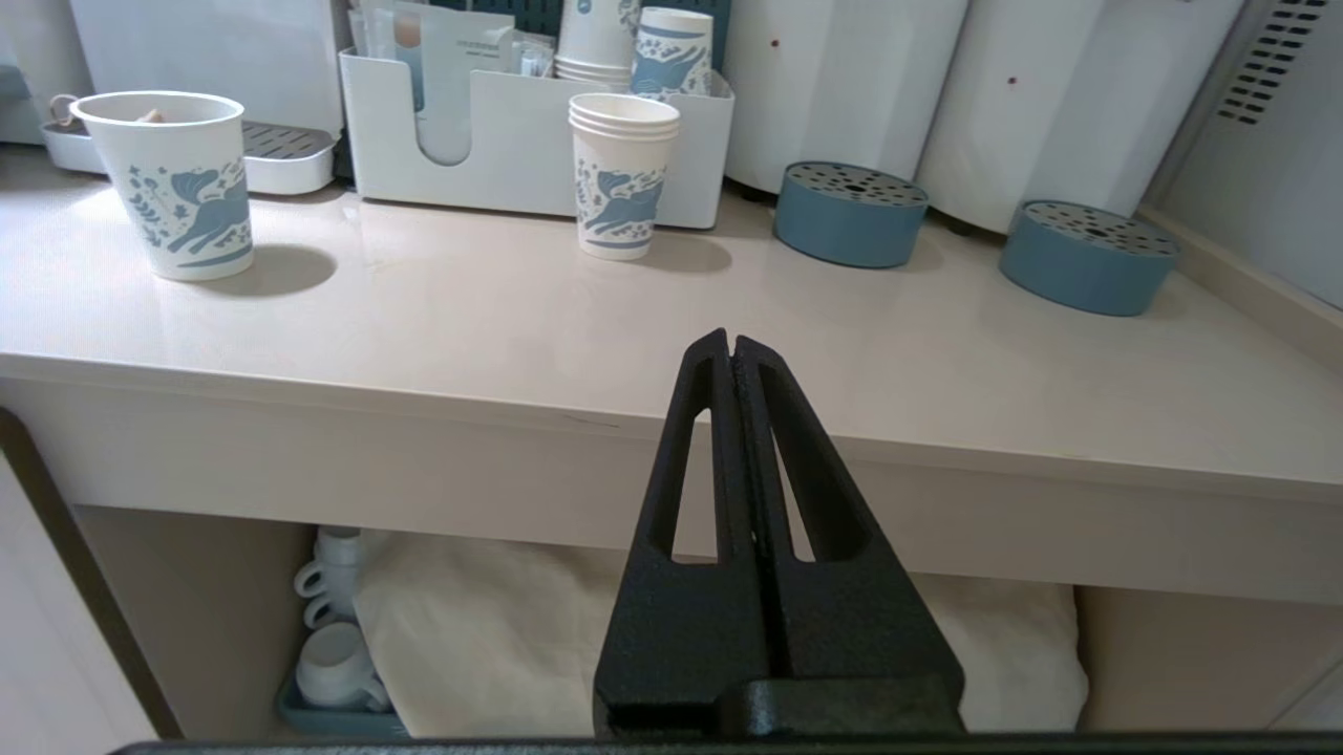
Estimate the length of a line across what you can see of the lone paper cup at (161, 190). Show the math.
Real size ≈ 10.6 cm
Endpoints: (155, 90), (167, 278)
Size in the image = √((167 - 155)² + (278 - 90)²) = 188 px
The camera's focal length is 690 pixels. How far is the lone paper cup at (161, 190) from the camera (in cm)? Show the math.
Depth = focal length × real size / size in the image = 690 × 10.6 / 188 = 38.9 cm
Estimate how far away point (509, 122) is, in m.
0.497
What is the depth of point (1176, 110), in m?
0.565
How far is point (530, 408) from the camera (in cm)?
33.6
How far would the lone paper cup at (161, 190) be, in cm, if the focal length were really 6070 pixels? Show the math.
Depth = focal length × real size / size in the image = 6070 × 10.6 / 188 = 342.2 cm
